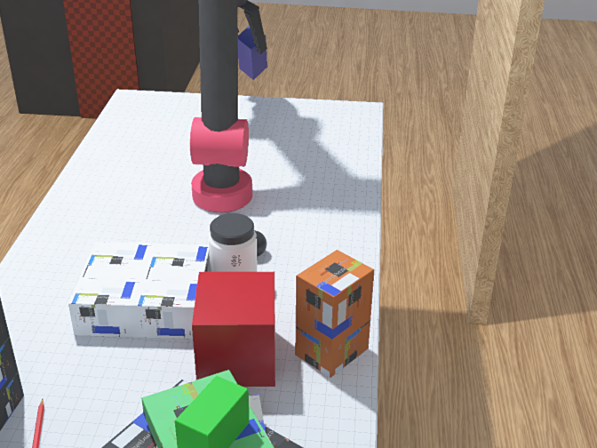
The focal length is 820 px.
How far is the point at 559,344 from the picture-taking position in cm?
198.2

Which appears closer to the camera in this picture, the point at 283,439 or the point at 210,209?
the point at 283,439

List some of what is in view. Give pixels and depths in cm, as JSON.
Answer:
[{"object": "jar", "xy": [232, 244], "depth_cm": 109.8}, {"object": "box", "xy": [214, 416], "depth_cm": 80.6}, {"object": "block", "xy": [250, 55], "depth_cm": 157.5}]

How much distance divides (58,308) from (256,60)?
0.697m

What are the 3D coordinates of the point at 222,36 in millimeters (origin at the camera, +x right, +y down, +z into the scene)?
(-112, -276, 1212)

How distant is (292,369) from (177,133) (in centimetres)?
66.9

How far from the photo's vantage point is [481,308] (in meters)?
2.010

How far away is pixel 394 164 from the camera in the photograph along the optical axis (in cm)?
271.1

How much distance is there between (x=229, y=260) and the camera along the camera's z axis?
1110 millimetres

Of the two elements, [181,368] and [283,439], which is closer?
[283,439]

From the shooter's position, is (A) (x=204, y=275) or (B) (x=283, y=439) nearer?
(B) (x=283, y=439)

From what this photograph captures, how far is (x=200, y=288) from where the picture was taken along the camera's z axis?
997mm

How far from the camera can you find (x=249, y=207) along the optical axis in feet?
4.381

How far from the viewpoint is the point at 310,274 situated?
976 millimetres

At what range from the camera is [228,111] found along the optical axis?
4.131 feet

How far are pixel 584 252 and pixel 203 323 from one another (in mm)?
1638

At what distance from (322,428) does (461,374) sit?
1015mm

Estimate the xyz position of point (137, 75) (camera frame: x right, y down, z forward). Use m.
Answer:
(-0.560, -0.516, 2.848)
